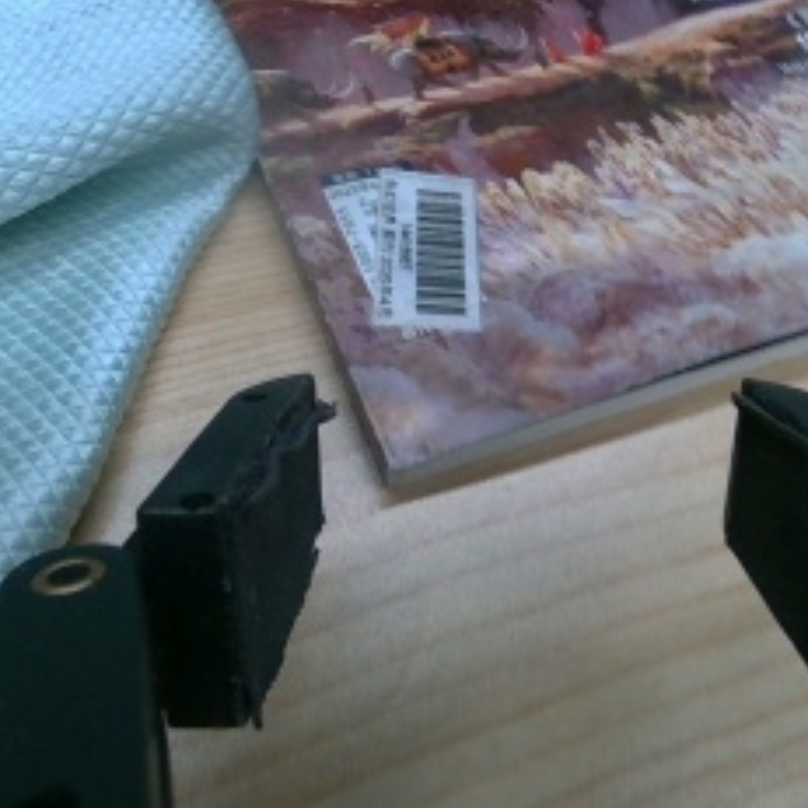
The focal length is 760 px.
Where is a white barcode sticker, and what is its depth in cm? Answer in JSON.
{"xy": [428, 288], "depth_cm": 14.2}
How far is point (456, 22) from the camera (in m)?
0.193
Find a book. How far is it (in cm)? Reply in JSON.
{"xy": [634, 176], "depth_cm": 17.0}
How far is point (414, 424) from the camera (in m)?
0.126
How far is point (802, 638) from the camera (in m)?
0.081
